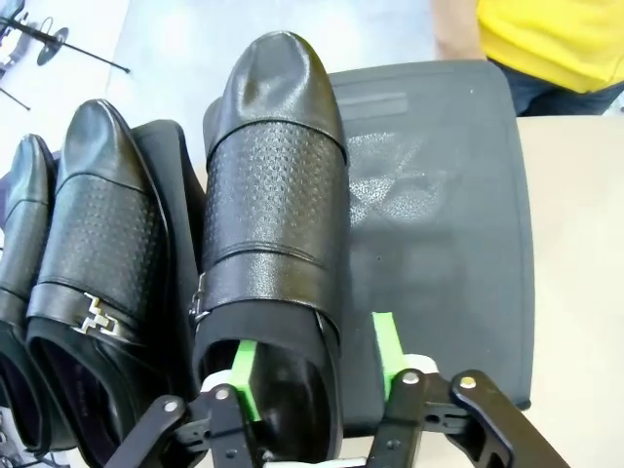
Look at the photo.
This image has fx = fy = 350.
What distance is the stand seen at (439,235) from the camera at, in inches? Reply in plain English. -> The stand seen at (439,235) has a depth from the camera of 8.4in.
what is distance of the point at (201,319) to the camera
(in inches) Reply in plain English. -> Relative to the camera, the point at (201,319) sits at a depth of 5.9in.
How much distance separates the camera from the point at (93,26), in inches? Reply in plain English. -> The estimated depth of the point at (93,26) from the camera is 64.9in.
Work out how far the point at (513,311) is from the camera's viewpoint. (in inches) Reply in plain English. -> The depth of the point at (513,311) is 8.3in.
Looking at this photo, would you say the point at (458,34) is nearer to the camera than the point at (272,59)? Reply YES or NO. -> NO.
